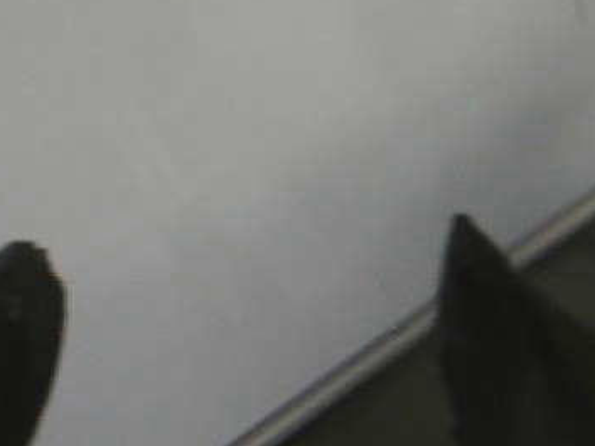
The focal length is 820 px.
Query: Looking at this photo, is the point at [295, 340] or the point at [4, 256] farther from where the picture was taken?
A) the point at [4, 256]
B) the point at [295, 340]
Result: B
Query: Can you tell how much farther the camera is from the point at [550, 113] than from the point at [93, 185]?
A) 10 centimetres
B) 19 centimetres
Result: A
Query: What's the z-distance of the point at [235, 15] from the camera?
A) 18 centimetres
B) 129 centimetres
C) 67 centimetres
D) 35 centimetres
Result: D
